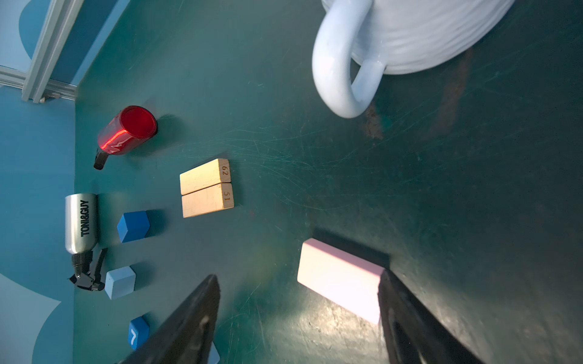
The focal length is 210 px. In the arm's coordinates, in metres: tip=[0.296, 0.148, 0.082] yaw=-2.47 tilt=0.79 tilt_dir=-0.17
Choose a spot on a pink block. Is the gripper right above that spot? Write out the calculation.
Pink block: at (340, 281)
Where the gripper would land: (340, 249)
Offset right in the picture ≈ 0.003 m
Offset up in the picture ≈ -0.017 m
Picture right, in the arm's axes = (cos(yaw), sin(yaw)) = (cos(-2.47), sin(-2.47)) = (-0.783, -0.622)
Picture up, in the arm's axes = (-sin(yaw), cos(yaw)) = (0.622, -0.783)
Move = offset right × picture right + offset up × picture up = 0.003 × (-0.783, -0.622) + (-0.017) × (0.622, -0.783) = (-0.013, 0.011) m
Goal = tip + move = (0.296, 0.148) + (-0.013, 0.011) = (0.283, 0.159) m
Length of the move = √((-0.013)² + 0.011²) = 0.017 m
Lined up (within 0.02 m)? 0.017 < 0.02, so yes
